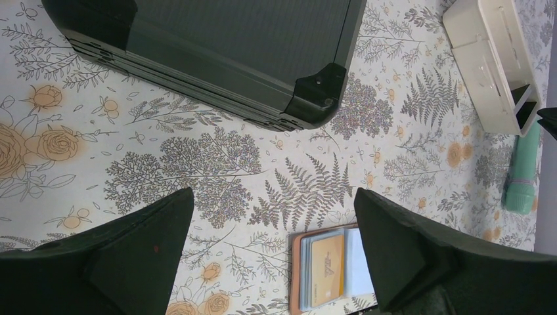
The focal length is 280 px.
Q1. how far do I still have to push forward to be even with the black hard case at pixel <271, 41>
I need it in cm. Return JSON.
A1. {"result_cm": 11.4}

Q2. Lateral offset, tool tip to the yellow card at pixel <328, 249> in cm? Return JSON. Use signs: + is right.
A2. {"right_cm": 6.4}

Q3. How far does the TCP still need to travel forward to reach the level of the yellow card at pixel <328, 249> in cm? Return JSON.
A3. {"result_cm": 6.3}

